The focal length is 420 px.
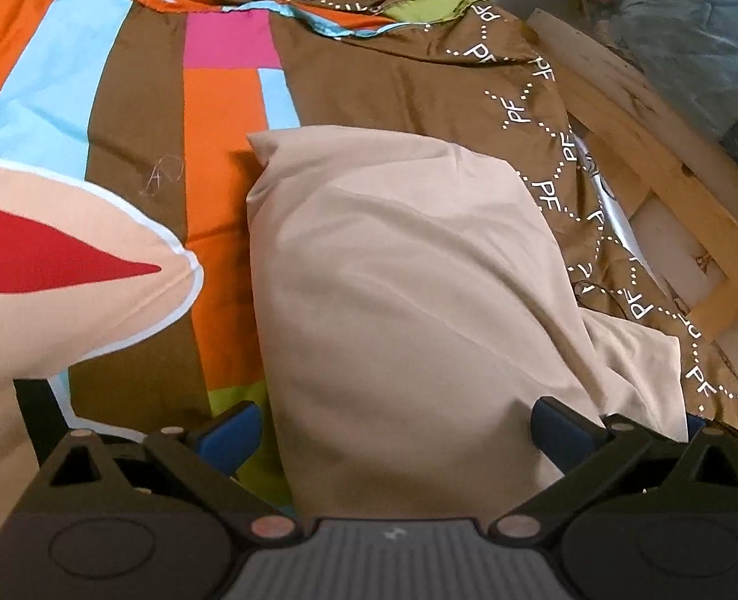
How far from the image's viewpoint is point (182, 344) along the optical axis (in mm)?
185

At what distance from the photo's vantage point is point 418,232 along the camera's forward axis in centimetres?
18.5

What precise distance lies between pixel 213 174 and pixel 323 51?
0.681 ft

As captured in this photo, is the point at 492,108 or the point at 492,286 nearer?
the point at 492,286

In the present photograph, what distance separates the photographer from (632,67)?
42.4 centimetres

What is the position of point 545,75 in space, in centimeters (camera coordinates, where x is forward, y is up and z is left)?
(38.2, 24.8, -19.0)

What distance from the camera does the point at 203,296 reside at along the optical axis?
20.6 centimetres

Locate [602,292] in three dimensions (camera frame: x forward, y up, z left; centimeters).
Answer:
(33.0, 0.7, -20.6)

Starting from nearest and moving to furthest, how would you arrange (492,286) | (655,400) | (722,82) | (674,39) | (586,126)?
1. (492,286)
2. (655,400)
3. (722,82)
4. (674,39)
5. (586,126)

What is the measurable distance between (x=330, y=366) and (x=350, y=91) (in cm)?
28.6

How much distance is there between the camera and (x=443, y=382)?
14.1 centimetres

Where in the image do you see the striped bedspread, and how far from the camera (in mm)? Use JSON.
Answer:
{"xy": [127, 99], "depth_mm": 228}

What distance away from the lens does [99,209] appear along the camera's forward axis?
190 millimetres

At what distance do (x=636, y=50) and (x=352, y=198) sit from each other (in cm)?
47.1

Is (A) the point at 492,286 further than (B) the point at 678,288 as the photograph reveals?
No

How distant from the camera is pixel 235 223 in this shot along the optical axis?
23.9cm

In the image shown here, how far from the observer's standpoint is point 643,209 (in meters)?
0.436

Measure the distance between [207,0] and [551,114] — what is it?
0.392 meters
